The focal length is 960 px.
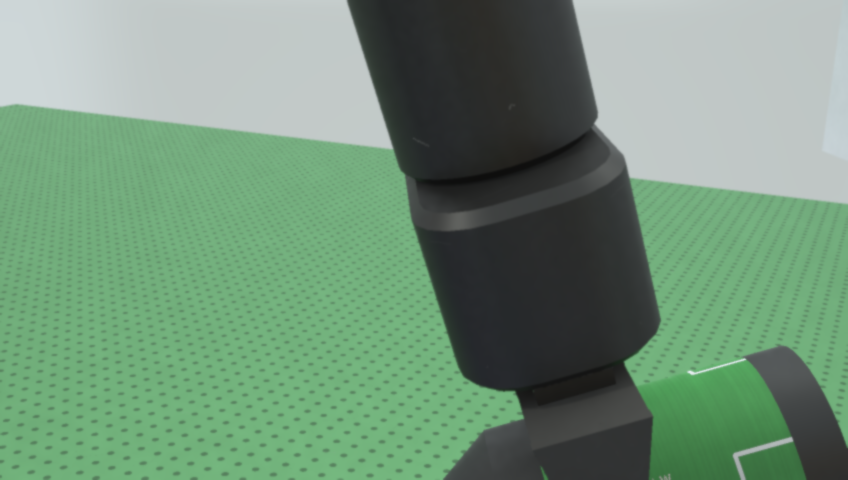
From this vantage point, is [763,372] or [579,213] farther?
[763,372]

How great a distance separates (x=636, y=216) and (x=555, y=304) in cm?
3.3

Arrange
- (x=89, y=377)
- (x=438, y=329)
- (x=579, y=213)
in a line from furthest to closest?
(x=438, y=329), (x=89, y=377), (x=579, y=213)

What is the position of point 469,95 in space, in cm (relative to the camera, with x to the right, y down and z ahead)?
(1.2, -3.8, 25.1)

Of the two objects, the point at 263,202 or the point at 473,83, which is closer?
the point at 473,83

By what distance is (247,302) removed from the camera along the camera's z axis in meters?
2.940

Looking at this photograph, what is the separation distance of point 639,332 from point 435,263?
0.191 feet

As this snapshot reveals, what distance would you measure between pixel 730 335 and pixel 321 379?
1.178 m

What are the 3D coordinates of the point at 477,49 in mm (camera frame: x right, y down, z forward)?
(14, -49, 247)

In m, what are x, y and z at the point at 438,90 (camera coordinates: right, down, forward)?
(0.004, -0.039, 0.253)

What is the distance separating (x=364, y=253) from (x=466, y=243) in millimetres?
3171

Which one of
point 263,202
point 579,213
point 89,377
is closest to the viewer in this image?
point 579,213

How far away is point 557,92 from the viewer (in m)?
0.257

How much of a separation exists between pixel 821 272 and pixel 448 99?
3.321 meters

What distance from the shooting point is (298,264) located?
328.5cm

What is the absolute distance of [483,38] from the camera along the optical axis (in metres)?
0.246

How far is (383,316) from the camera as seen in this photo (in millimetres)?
2848

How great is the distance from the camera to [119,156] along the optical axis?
4.818 metres

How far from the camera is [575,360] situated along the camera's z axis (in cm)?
25.7

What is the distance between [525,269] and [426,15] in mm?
69

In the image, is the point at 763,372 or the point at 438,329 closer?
the point at 763,372

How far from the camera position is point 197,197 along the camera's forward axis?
409.5 cm

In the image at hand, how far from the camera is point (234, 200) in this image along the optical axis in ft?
13.314
